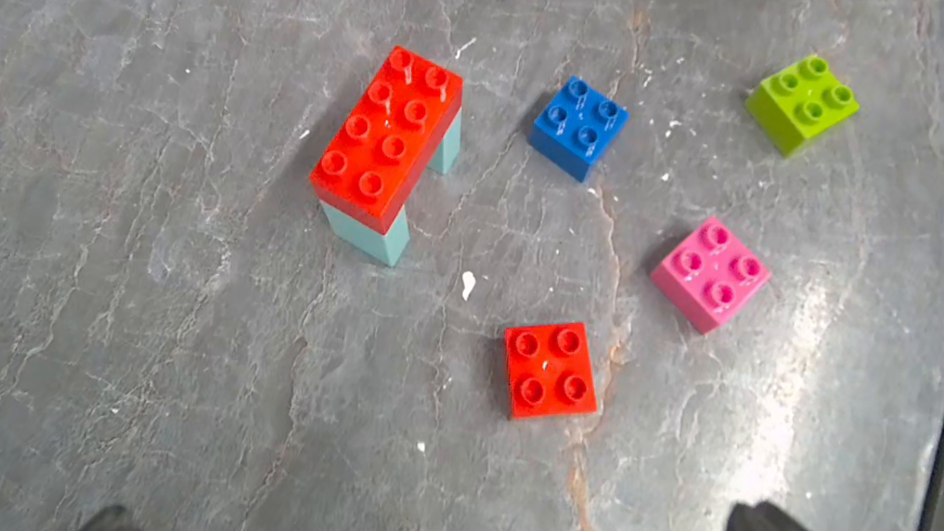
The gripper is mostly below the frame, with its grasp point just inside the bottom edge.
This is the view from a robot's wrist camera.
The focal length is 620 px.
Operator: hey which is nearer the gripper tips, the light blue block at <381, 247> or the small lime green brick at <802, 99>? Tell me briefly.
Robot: Closest is the light blue block.
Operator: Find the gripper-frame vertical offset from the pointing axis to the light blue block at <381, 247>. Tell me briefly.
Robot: Move 5.4 cm down.
